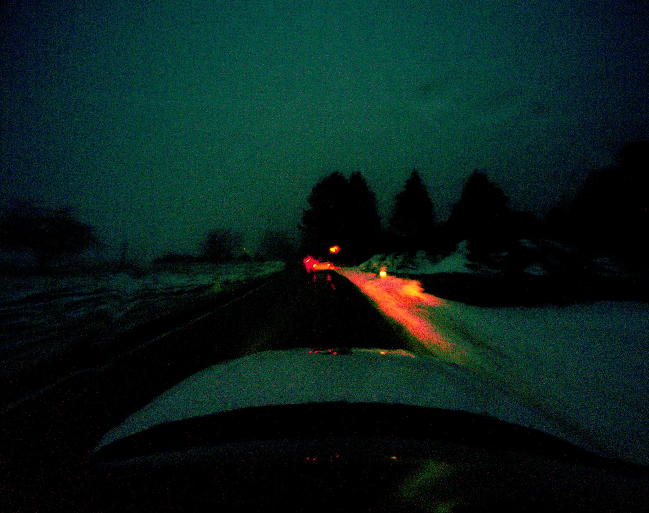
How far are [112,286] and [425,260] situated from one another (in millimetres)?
22034

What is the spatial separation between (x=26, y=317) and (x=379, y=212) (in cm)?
1031

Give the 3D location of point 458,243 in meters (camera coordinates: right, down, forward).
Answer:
(7.11, -0.60, 13.37)

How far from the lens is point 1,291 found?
11175 millimetres

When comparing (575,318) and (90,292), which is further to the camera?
(90,292)

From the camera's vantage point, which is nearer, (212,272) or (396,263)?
(212,272)

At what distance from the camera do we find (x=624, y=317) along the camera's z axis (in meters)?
6.56

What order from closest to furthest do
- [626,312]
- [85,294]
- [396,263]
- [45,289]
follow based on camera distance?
[626,312]
[85,294]
[45,289]
[396,263]

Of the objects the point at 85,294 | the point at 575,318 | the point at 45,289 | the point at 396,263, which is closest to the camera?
the point at 575,318

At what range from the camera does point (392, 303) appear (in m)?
6.68

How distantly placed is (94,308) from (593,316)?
47.9 ft

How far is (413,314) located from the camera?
17.6 feet

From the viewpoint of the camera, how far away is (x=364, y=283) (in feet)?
36.2

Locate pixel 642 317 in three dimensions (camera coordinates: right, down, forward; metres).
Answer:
(8.41, 1.67, 6.53)

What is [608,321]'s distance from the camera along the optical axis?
6.24 metres

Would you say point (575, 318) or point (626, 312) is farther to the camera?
point (626, 312)

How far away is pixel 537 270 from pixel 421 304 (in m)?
8.11

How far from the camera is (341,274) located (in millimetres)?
19594

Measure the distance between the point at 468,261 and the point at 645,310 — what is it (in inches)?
217

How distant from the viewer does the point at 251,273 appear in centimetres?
2018

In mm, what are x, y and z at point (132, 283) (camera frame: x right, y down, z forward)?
(-11558, 1676, 14287)

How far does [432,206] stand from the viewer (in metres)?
27.1

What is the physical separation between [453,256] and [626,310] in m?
6.24
